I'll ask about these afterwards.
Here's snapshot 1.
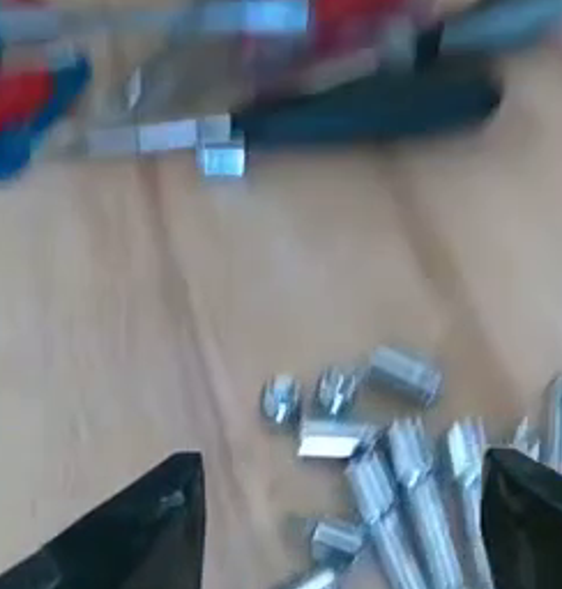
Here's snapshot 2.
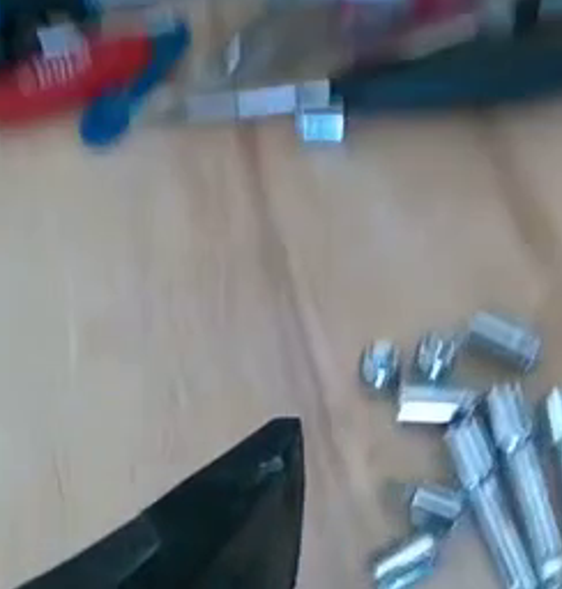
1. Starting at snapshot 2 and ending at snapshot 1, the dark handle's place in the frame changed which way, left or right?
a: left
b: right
a
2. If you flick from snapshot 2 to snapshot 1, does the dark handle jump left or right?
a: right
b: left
b
